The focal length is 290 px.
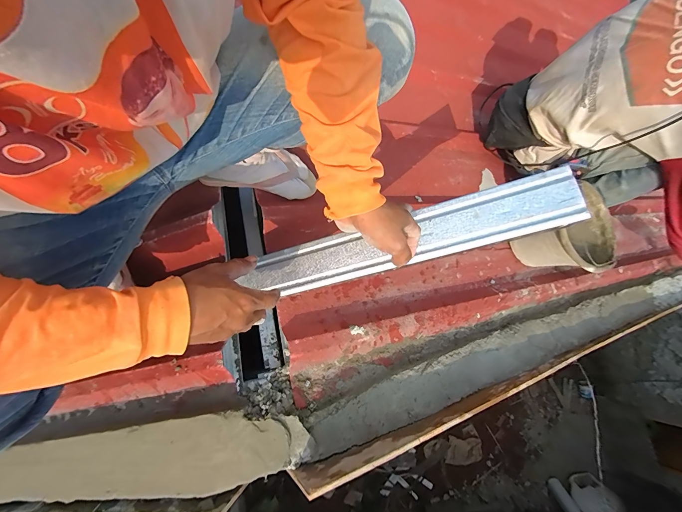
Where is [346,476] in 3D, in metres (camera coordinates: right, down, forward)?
(0.007, 0.306, 0.411)

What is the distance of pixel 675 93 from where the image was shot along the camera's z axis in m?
0.559

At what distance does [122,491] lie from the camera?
0.479m

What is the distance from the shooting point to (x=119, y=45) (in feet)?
0.514

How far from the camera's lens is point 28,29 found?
11.5 cm

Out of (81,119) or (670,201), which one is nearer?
(81,119)

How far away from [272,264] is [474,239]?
30.6cm

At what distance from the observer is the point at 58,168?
0.626ft

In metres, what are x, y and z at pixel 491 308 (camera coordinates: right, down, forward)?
(0.369, 0.128, 0.723)

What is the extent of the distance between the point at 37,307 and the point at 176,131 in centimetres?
18.9

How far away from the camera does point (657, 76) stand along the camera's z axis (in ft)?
1.883

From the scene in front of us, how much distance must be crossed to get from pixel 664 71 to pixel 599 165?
25.1 centimetres

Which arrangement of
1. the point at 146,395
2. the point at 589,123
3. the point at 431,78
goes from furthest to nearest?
the point at 431,78
the point at 589,123
the point at 146,395

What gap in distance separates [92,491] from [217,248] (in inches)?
17.93

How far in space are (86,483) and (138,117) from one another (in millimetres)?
642

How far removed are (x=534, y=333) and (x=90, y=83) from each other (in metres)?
0.912

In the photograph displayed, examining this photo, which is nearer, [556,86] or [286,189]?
[286,189]

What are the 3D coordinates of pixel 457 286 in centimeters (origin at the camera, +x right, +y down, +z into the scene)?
(29.3, 7.7, 74.3)

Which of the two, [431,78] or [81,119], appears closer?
[81,119]

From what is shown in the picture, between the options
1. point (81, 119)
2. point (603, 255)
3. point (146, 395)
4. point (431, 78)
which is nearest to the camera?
point (81, 119)

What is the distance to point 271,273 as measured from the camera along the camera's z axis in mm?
477

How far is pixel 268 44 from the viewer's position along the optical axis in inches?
13.62

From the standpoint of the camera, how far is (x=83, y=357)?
0.722 feet
